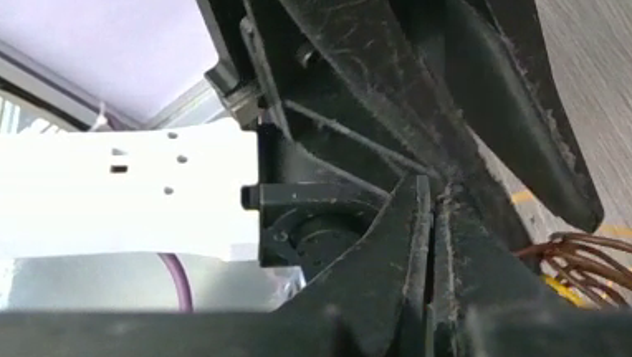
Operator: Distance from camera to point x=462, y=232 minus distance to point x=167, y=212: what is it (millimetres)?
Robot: Around -257 millimetres
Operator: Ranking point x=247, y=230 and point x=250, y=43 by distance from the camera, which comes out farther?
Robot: Point x=247, y=230
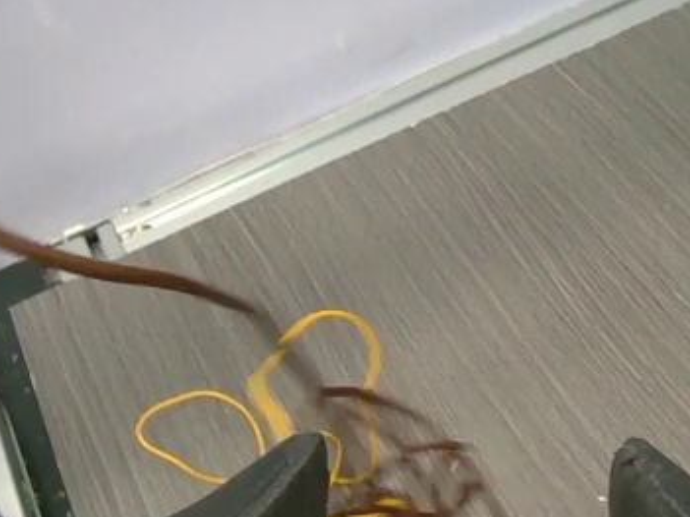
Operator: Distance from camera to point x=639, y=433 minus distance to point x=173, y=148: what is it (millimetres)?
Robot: Around -224 millimetres
